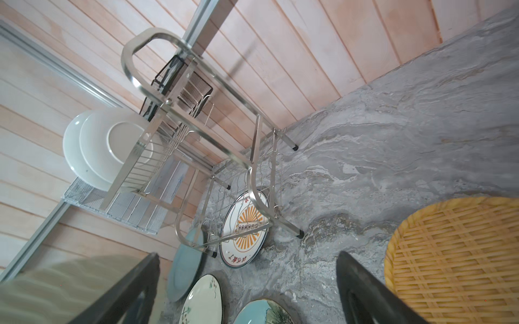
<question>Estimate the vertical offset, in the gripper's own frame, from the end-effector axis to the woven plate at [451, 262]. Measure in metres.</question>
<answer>0.102 down</answer>
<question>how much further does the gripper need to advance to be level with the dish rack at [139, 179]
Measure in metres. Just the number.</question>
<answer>0.302</answer>
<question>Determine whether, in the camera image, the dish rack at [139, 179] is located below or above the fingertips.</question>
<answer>above</answer>
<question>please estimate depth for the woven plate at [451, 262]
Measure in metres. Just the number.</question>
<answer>0.206</answer>
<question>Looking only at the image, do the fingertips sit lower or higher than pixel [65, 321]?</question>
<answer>higher</answer>
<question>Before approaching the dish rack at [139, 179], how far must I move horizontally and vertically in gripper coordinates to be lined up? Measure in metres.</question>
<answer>0.263 to the left; 0.144 down</answer>
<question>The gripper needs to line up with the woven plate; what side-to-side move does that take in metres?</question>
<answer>0.230 to the right</answer>
